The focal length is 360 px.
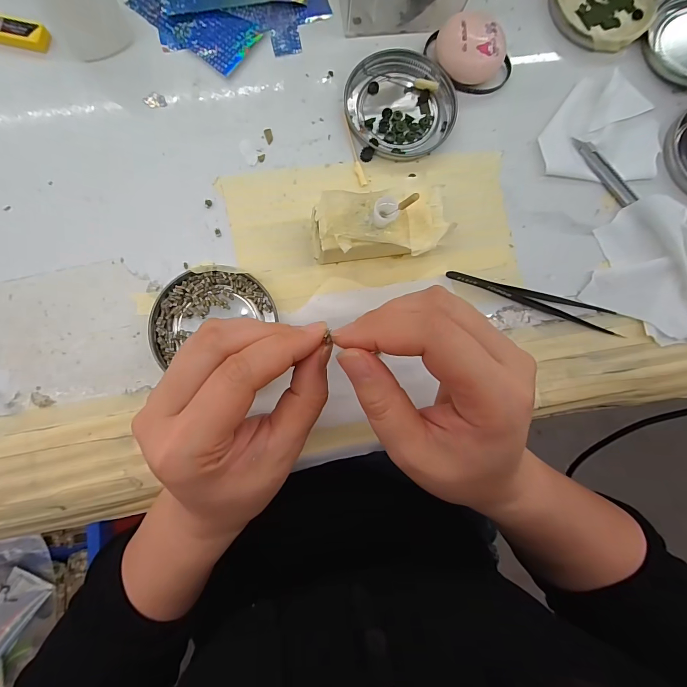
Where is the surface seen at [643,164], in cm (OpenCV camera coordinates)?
(22.2, -13.4, 26.4)

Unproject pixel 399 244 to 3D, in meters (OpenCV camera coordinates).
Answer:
(0.034, -0.061, 0.214)

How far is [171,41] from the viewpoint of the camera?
23.5 centimetres

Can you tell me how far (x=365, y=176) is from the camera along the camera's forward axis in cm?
24.6

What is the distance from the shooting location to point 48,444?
0.705 ft

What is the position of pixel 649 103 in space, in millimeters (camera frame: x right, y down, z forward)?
(228, -181, 263)

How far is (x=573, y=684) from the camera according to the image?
0.16 meters

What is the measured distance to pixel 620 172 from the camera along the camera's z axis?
26.1 centimetres

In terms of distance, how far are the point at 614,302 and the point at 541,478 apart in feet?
0.46

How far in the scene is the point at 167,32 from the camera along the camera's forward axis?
0.23 m

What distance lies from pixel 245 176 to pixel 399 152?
111 mm

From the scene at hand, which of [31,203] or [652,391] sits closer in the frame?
[31,203]

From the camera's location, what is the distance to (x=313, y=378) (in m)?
0.16

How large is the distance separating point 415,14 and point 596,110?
150mm

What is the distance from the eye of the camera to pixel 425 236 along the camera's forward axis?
0.21 metres

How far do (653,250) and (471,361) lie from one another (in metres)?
0.22

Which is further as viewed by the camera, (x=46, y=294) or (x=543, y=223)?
(x=543, y=223)

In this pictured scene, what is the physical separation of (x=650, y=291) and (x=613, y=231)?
48 mm

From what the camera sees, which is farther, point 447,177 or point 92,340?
point 447,177

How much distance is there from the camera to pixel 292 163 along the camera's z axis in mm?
243

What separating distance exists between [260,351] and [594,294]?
0.24 metres
